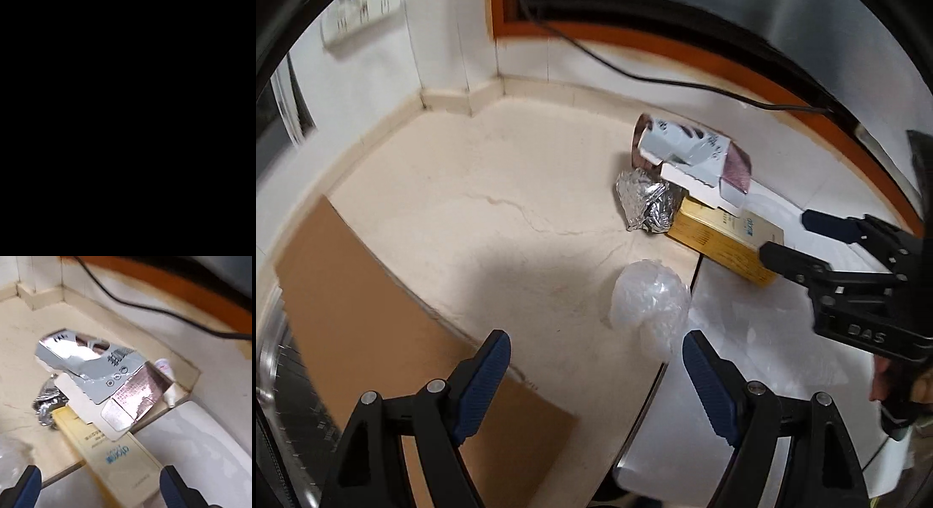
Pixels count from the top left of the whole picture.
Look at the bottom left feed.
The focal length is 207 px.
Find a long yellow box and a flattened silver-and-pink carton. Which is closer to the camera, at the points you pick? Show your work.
Long yellow box: at (117, 462), depth ≈ 17.1 cm
Flattened silver-and-pink carton: at (99, 370), depth ≈ 19.1 cm
Comparison: 17.1 < 19.1
Answer: long yellow box
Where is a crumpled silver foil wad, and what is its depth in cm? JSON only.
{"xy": [45, 406], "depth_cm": 21.0}
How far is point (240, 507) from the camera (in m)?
0.179
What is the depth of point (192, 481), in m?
0.202
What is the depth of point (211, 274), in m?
0.176
